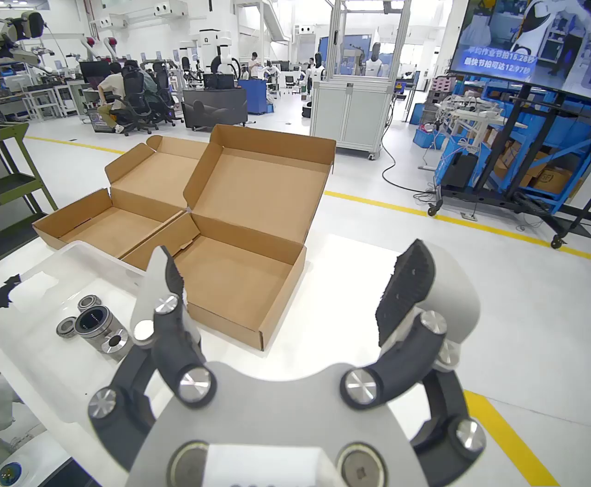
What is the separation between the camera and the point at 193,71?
3.30m

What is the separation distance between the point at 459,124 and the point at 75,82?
5355 millimetres

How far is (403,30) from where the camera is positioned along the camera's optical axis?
6.794 ft

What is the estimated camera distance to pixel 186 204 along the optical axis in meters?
0.58

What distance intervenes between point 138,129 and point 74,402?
389.3 cm

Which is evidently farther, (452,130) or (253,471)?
(452,130)

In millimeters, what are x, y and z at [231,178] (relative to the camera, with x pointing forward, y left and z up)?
(554, 147, 143)

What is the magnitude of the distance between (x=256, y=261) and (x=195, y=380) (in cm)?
46.1

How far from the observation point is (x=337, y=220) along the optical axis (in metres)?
1.72

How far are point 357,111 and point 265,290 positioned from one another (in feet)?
9.05

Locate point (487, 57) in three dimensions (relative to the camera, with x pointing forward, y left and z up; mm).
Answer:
(1206, -1222, 1097)

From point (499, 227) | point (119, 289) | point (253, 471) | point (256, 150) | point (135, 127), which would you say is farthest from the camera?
point (135, 127)

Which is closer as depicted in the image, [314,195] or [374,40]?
[314,195]

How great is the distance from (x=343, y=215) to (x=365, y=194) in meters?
0.46

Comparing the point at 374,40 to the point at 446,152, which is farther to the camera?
the point at 374,40

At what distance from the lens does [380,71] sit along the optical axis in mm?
2517

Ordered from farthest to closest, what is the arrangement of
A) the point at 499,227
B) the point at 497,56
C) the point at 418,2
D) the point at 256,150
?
the point at 418,2, the point at 499,227, the point at 497,56, the point at 256,150

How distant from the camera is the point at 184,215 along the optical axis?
1.777 feet

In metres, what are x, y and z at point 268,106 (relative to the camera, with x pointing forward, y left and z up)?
(4.507, 0.442, 2.678)

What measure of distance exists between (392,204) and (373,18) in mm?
2218

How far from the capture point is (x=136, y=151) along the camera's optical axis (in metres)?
0.70

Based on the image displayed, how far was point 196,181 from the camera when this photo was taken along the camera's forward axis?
54.3 centimetres

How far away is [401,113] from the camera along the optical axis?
4.57 metres
